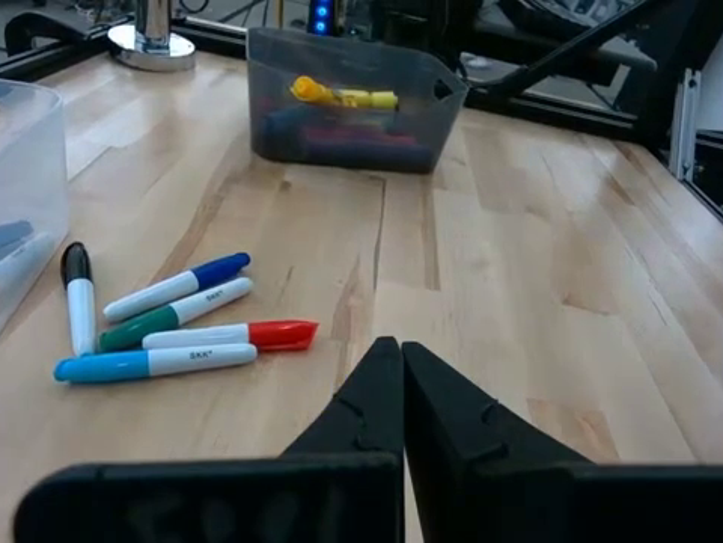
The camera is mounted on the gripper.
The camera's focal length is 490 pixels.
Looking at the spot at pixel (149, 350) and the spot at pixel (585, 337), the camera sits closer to the spot at pixel (149, 350).
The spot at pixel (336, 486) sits 3.6cm from the camera.
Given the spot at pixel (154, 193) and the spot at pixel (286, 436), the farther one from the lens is the spot at pixel (154, 193).
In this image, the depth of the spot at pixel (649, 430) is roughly 28.7cm.
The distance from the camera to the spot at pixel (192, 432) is 22.6cm.
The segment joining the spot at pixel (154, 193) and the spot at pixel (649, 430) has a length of 38.5cm.
